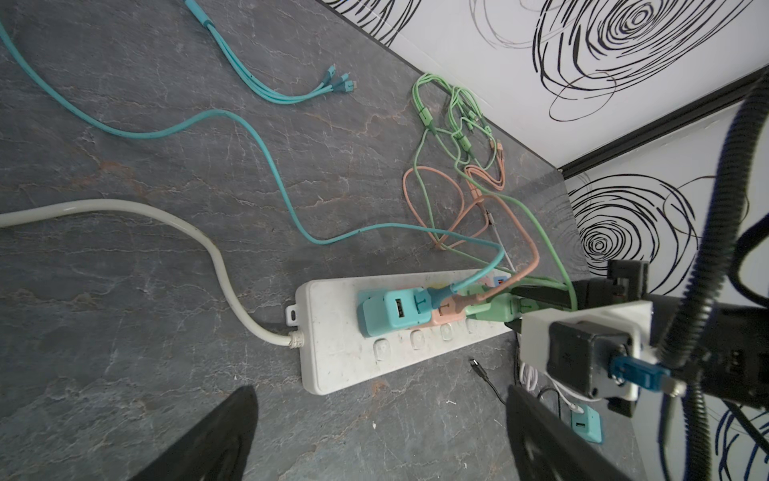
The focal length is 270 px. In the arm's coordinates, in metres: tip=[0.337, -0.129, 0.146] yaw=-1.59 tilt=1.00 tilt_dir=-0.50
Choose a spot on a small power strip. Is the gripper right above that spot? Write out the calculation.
Small power strip: at (345, 358)
Going straight down, the gripper lands at: (272, 375)
Gap right in the image ~ 0.045 m
Gap up in the image ~ 0.011 m
Image right, in the arm's axes = (cos(yaw), sin(yaw)) = (cos(-1.59), sin(-1.59)) = (-0.019, -1.000)
Image up, in the arm's axes = (-sin(yaw), cos(yaw)) = (1.000, -0.019)
Move = gap right * image right + gap up * image up = 0.045 * (-0.019, -1.000) + 0.011 * (1.000, -0.019) = (0.010, -0.045) m
Target = tip + move = (0.337, -0.129) + (0.010, -0.045) = (0.347, -0.174) m
Length of the move = sqrt(0.010**2 + (-0.045)**2) = 0.046 m
Lined up (within 0.02 m)? 0.046 >= 0.02, so no
